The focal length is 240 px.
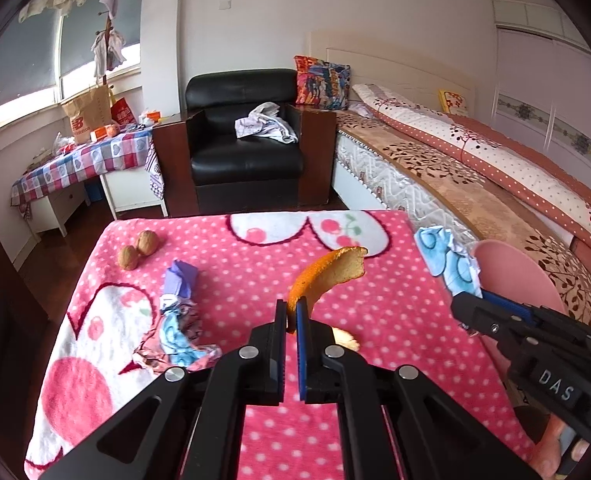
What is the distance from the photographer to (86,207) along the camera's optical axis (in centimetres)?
135.4

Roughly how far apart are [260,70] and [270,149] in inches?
28.92

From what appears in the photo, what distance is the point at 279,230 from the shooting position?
0.346 meters

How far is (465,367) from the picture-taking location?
0.575ft

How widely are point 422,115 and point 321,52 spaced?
3.050 ft

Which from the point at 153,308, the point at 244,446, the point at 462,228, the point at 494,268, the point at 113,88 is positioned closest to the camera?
the point at 244,446

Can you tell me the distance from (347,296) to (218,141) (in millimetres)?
1203

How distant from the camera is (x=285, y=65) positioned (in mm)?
1377

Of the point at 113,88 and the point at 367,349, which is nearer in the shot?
the point at 367,349

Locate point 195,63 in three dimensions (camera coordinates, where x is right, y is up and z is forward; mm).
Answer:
(-700, 1258, 1242)

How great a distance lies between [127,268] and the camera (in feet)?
0.864

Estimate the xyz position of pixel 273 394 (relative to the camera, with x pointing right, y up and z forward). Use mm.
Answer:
(-7, -49, 65)

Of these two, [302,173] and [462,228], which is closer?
[462,228]

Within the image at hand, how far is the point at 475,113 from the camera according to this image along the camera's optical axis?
170.6cm

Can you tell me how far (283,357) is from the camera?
3.10 inches

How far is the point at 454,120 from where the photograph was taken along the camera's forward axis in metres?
1.335

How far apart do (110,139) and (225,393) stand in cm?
140.2

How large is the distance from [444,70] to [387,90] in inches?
38.07

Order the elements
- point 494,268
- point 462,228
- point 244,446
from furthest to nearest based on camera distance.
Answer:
point 462,228, point 494,268, point 244,446

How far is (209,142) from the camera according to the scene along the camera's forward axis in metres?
1.191

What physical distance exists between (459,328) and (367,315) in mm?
114

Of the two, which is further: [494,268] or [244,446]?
[494,268]

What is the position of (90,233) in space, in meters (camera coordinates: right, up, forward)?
(-1.327, 0.049, 1.126)
